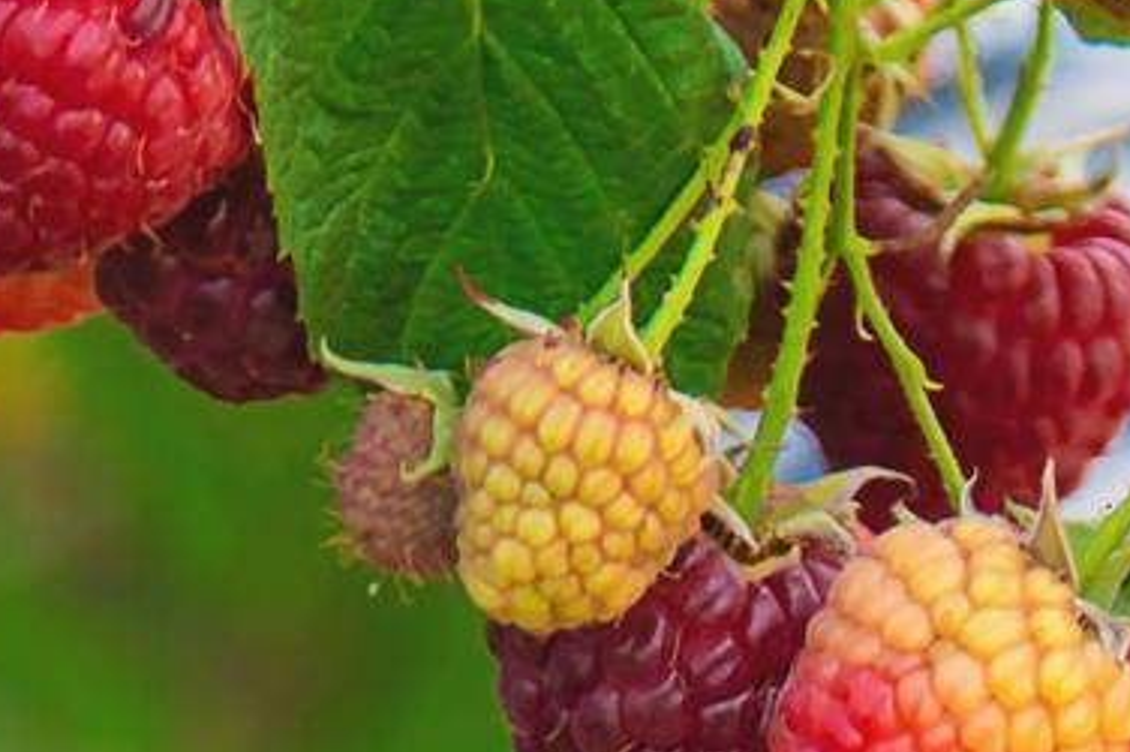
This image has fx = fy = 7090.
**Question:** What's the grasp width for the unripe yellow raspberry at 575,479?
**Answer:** 13 mm

